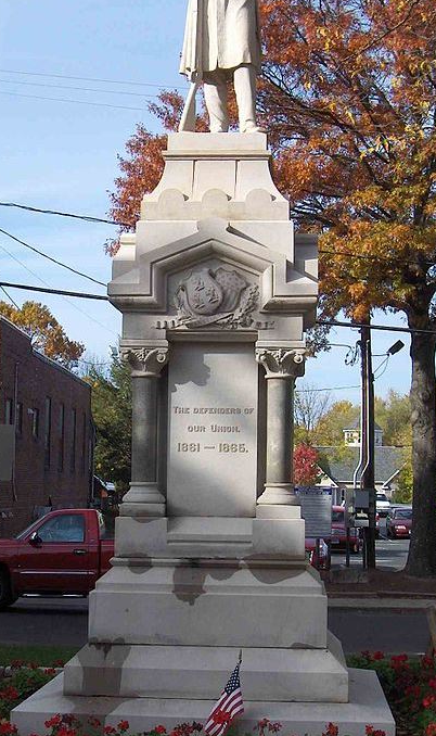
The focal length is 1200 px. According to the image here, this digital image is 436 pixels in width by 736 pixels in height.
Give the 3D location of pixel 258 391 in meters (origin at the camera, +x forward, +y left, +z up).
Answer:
(9.38, -0.32, -0.18)

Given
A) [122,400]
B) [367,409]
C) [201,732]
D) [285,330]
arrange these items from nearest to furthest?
[201,732] < [285,330] < [367,409] < [122,400]

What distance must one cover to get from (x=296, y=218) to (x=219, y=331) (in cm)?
1466

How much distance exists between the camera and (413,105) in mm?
20660

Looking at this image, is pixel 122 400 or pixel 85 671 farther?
pixel 122 400

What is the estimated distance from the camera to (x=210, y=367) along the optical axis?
9.43m

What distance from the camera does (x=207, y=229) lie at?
9309mm

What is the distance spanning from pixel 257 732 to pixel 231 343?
2958 mm

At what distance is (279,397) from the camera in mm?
9225

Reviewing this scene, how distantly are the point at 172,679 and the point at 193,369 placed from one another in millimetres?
2340

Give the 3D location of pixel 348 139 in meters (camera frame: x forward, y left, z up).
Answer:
(22.47, -2.45, 4.28)

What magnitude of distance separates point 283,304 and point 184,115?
2.22 meters

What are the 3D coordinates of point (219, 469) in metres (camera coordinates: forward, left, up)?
(9.31, -0.01, -0.78)

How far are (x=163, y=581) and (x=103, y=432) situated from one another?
47.6 metres

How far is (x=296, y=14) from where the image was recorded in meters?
23.0

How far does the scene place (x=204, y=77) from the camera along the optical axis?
10.4 meters

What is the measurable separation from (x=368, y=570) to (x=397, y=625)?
274 inches

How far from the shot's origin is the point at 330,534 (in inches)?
1463

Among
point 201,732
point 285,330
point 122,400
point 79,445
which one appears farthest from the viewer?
point 122,400

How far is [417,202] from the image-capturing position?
874 inches

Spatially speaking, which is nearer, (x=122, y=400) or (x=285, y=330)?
(x=285, y=330)

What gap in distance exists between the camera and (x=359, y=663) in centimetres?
1057

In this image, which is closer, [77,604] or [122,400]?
[77,604]
